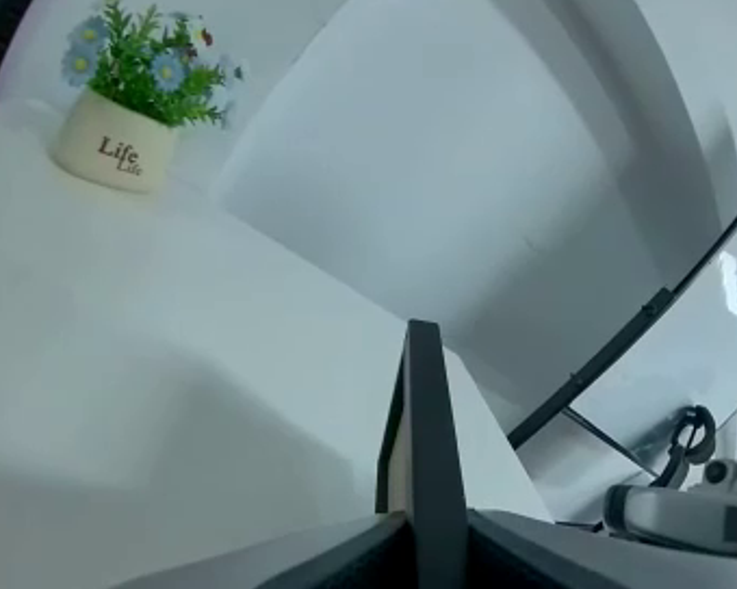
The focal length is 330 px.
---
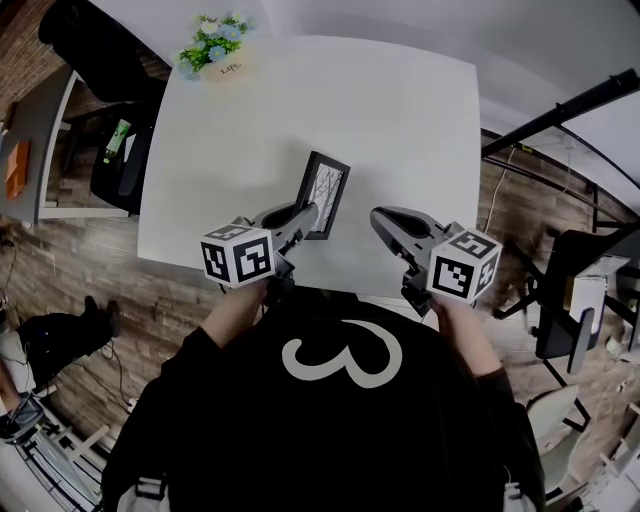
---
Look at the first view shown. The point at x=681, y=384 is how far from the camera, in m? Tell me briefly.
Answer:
Maybe 0.626 m.
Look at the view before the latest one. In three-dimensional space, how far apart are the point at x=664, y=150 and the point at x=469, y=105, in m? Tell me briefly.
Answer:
~0.536 m
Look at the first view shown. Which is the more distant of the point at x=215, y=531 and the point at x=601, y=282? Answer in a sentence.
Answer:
The point at x=601, y=282 is further away.
